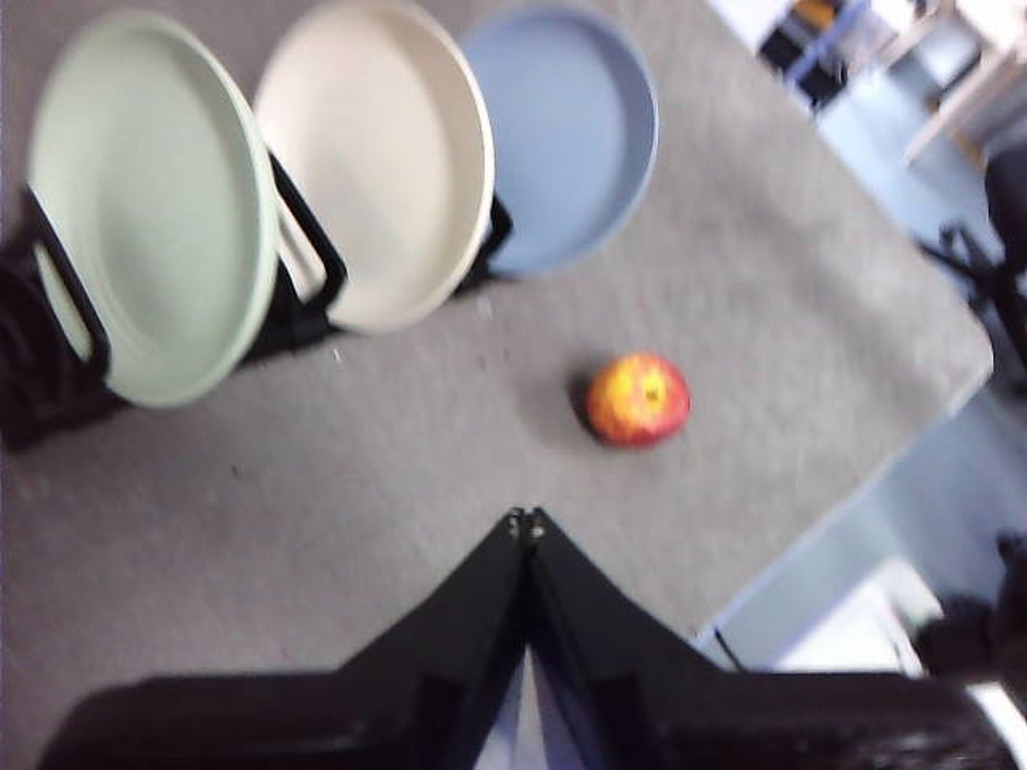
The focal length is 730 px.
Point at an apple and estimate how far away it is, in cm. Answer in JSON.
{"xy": [636, 401], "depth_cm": 51.5}
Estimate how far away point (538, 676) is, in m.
0.112
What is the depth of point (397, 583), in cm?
44.8
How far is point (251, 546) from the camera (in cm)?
42.6
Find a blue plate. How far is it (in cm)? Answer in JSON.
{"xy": [568, 92], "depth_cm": 54.4}
